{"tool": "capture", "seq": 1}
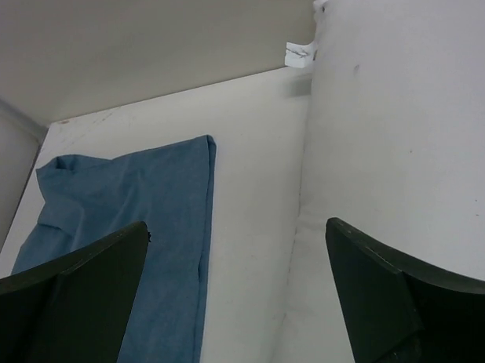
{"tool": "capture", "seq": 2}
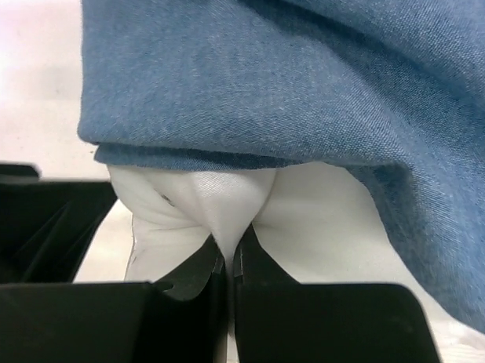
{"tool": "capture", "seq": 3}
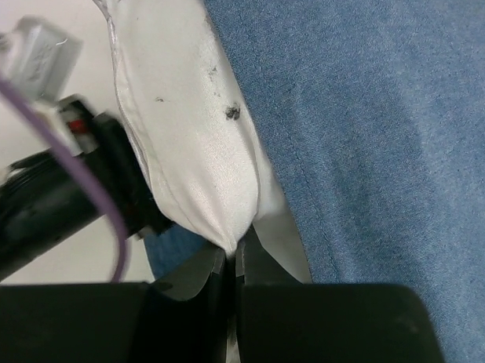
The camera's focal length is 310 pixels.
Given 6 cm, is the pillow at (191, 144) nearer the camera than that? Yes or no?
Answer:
No
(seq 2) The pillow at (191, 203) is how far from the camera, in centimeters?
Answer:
11.8
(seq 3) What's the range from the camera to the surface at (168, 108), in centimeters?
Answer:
12.2
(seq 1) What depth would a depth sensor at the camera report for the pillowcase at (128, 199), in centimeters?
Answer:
59.3
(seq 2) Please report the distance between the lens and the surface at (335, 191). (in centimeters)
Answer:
14.8
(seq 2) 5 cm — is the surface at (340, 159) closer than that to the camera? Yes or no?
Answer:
No
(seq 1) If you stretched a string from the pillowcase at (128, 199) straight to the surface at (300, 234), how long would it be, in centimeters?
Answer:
39.0
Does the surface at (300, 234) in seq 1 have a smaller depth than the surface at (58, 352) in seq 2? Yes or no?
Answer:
No
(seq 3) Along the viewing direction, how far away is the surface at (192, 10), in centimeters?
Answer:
12.9
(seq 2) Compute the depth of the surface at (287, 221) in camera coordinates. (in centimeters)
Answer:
14.6
